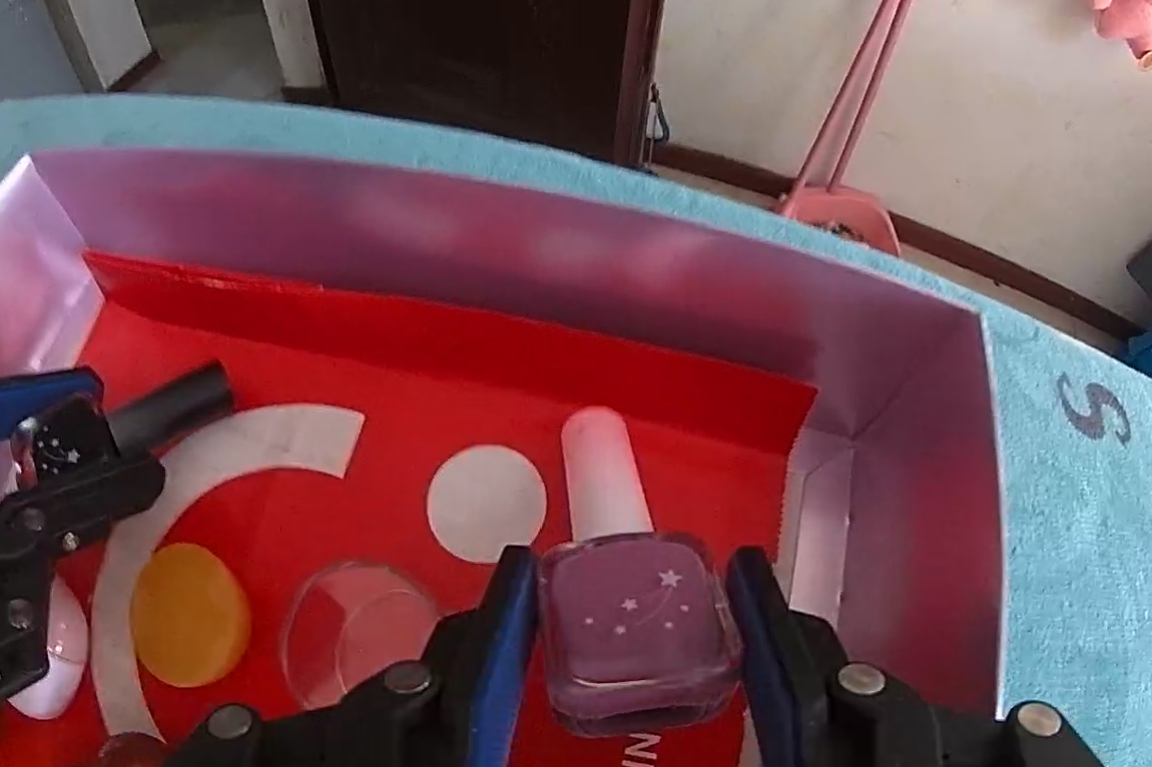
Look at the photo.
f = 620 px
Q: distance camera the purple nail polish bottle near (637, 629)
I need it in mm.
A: approx. 99 mm
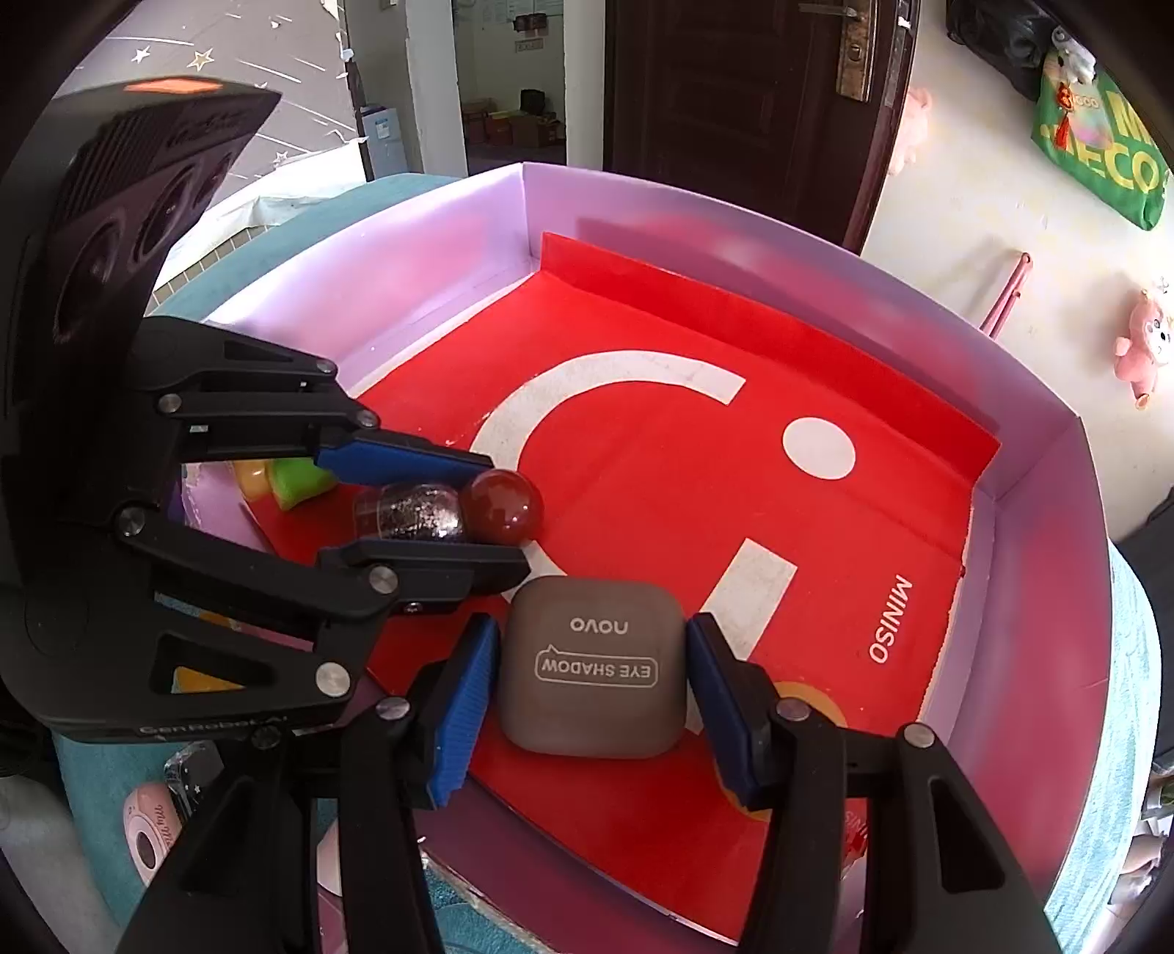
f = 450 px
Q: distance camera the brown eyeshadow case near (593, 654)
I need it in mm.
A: approx. 105 mm
